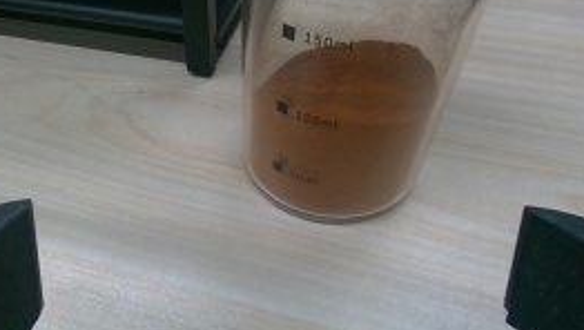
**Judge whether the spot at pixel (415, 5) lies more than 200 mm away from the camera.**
No

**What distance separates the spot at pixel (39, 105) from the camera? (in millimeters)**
About 250 mm

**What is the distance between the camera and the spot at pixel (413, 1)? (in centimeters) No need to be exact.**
About 15 cm

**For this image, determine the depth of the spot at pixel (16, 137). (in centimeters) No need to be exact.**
About 23 cm

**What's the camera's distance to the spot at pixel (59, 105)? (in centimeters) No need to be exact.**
About 25 cm

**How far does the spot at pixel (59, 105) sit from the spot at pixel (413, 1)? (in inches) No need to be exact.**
About 8 in

